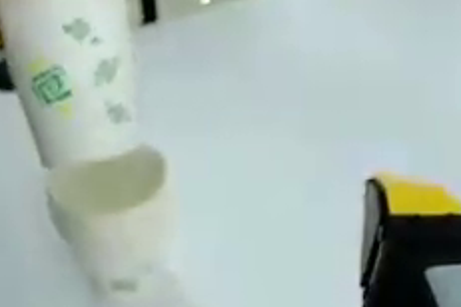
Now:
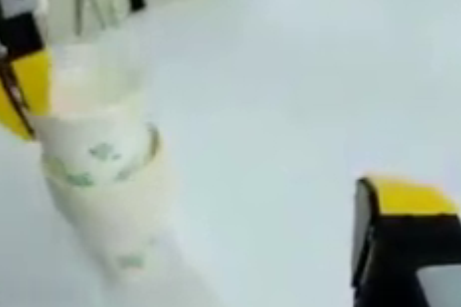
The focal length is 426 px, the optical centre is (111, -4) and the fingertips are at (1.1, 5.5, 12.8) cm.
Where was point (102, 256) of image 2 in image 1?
[96, 278]
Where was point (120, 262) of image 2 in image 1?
[114, 285]
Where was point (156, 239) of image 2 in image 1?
[153, 265]
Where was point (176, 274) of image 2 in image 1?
[172, 296]
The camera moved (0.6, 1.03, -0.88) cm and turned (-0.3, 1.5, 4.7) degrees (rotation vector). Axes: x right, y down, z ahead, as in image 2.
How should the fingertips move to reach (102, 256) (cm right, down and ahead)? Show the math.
In image 1: (96, 278)
Lens distortion: too large to triangulate
Estimated depth ≈ 24.1 cm
Right of the camera ≈ -0.6 cm
Down from the camera ≈ 17.0 cm
Offset = (right, down, depth) − fingertips = (-0.6, 17.0, 24.1) − (1.1, 5.5, 12.8) = (-1.7, 11.5, 11.3) cm
Would closing now pinch that exact spot? no
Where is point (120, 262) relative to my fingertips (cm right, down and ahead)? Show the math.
In image 1: (114, 285)
Lens distortion: too large to triangulate
Estimated depth ≈ 24.1 cm
Right of the camera ≈ 0.6 cm
Down from the camera ≈ 17.6 cm
Offset = (right, down, depth) − fingertips = (0.6, 17.6, 24.1) − (1.1, 5.5, 12.8) = (-0.5, 12.1, 11.3) cm
Would closing now pinch that exact spot? no
